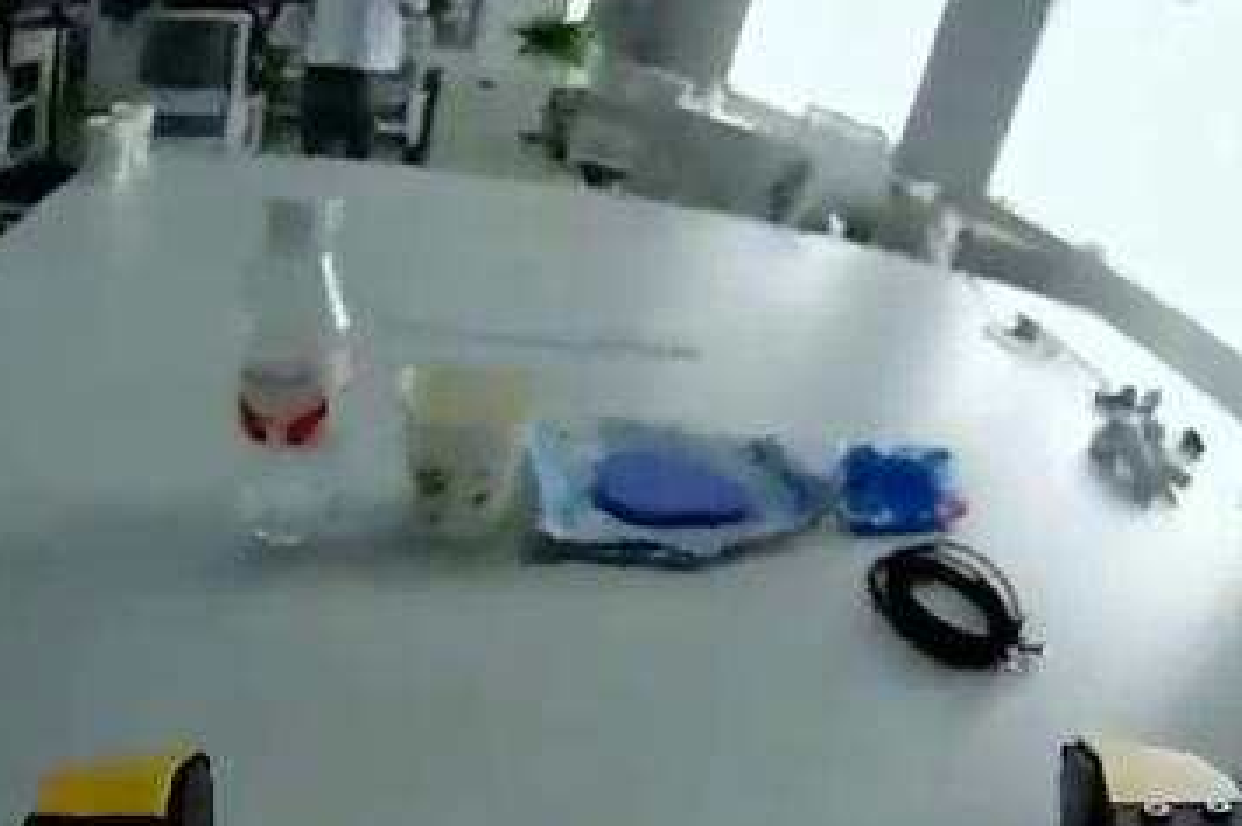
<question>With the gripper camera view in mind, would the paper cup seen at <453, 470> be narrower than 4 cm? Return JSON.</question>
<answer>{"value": false}</answer>
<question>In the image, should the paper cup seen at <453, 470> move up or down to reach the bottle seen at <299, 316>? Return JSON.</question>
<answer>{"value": "up"}</answer>
